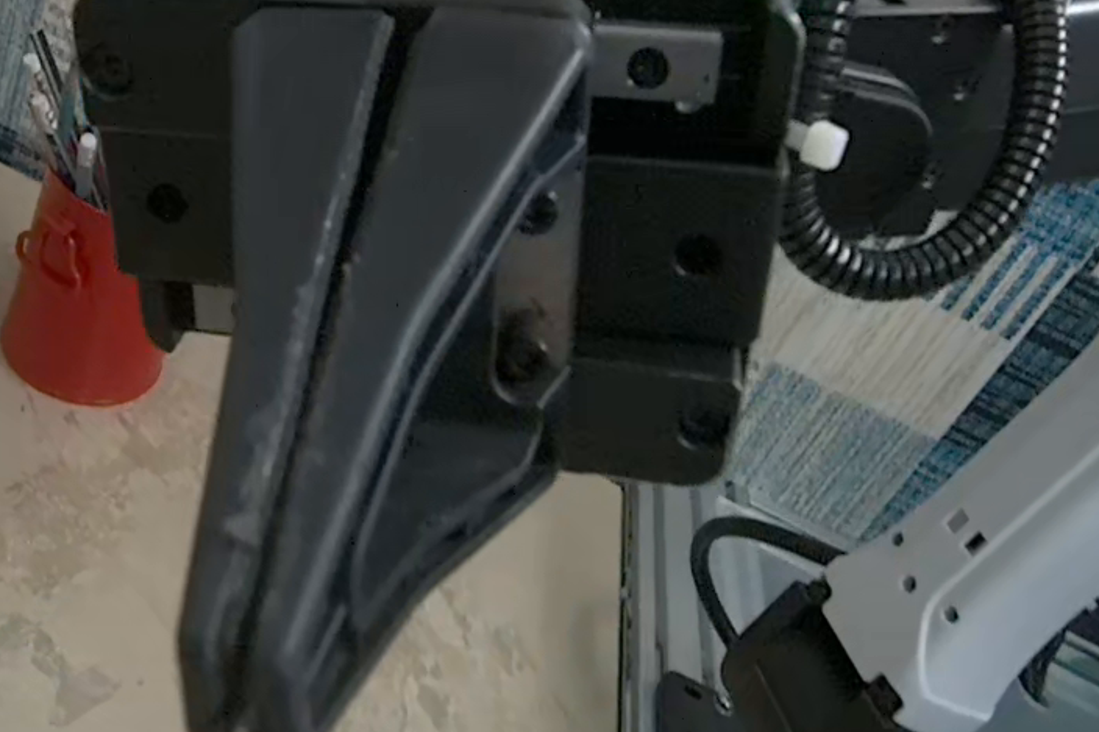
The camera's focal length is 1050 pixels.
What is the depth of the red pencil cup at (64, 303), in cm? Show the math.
Actual size ≈ 10.5 cm
Edge pixels: (34, 220), (101, 406)
Size in pixels = sqrt((101 - 34)^2 + (406 - 220)^2) = 198 px
Depth = focal length * actual size / size in pixels = 1050 * 10.5 / 198 = 55.7 cm
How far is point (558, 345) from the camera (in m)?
0.15
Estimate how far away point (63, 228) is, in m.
0.53
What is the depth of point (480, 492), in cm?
13.4
